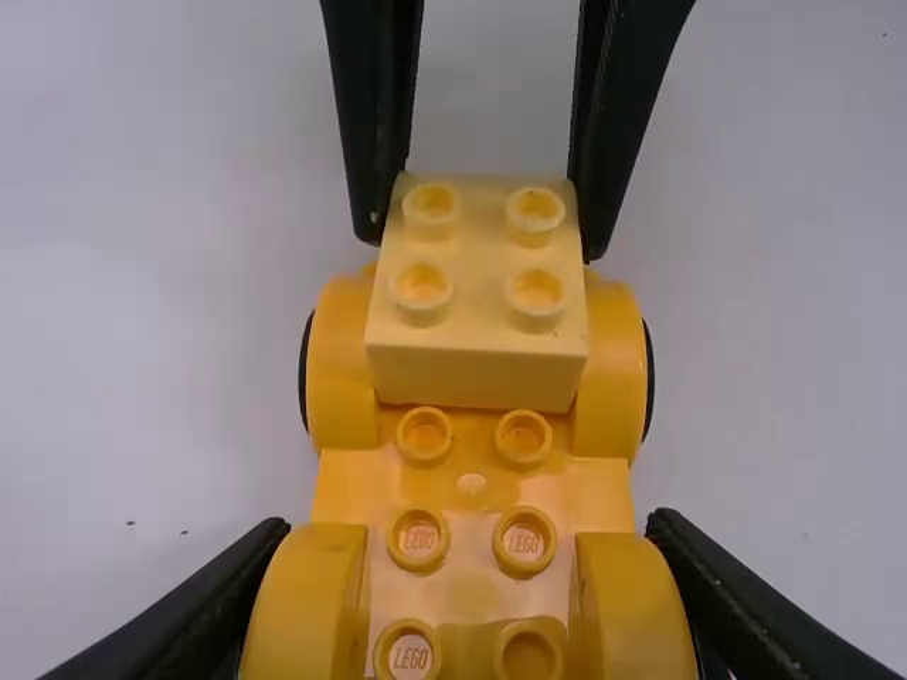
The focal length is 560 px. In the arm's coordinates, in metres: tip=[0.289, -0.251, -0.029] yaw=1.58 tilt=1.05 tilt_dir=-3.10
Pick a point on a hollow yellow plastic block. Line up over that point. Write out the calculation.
Hollow yellow plastic block: at (476, 325)
Going straight down, the gripper lands at: (468, 546)
Offset right in the image ≈ 0.003 m
Offset up in the image ≈ 0.022 m
Image right, in the arm's axes = (cos(yaw), sin(yaw)) = (cos(1.58), sin(1.58)) = (-0.009, 1.000)
Image up, in the arm's axes = (-sin(yaw), cos(yaw)) = (-1.000, -0.009)
Move = offset right × image right + offset up × image up = 0.003 × (-0.009, 1.000) + 0.022 × (-1.000, -0.009) = (-0.022, 0.003) m
Goal = tip + move = (0.289, -0.251) + (-0.022, 0.003) = (0.267, -0.248) m
Distance to move = √((-0.022)² + 0.003²) = 0.022 m
Lined up before the move (within 0.02 m)? 0.022 ≥ 0.02, so no
